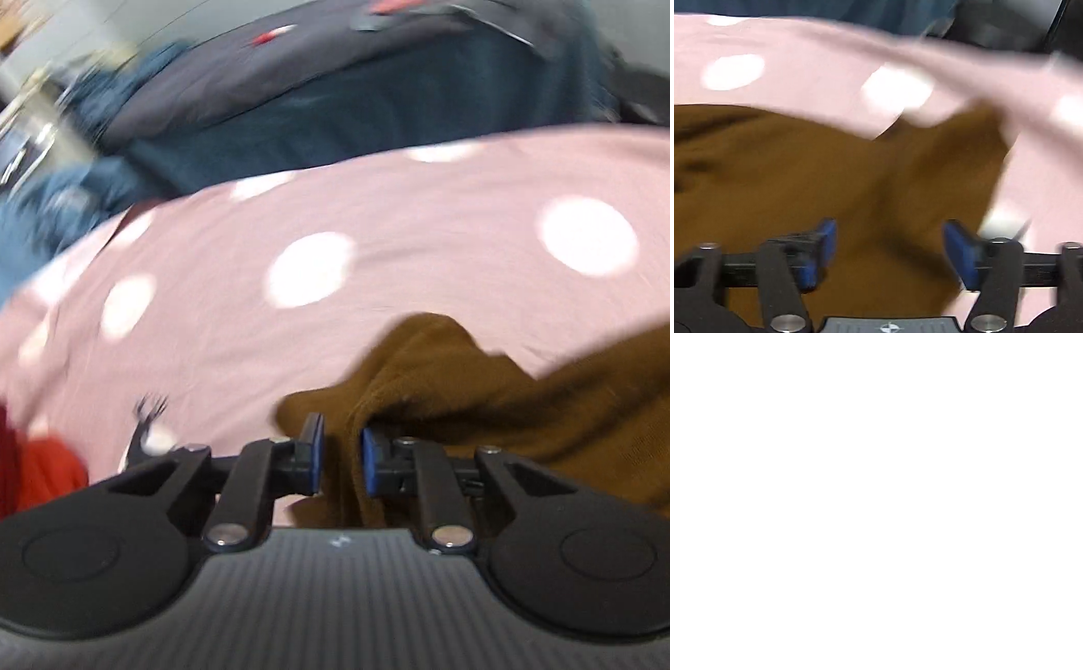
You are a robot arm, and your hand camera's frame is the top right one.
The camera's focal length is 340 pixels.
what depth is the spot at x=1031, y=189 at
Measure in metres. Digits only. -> 0.28
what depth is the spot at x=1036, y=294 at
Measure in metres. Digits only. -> 0.22
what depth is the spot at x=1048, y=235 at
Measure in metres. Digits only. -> 0.25
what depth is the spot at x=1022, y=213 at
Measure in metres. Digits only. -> 0.27
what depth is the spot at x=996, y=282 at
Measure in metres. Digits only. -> 0.07
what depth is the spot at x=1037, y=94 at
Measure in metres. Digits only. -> 0.35
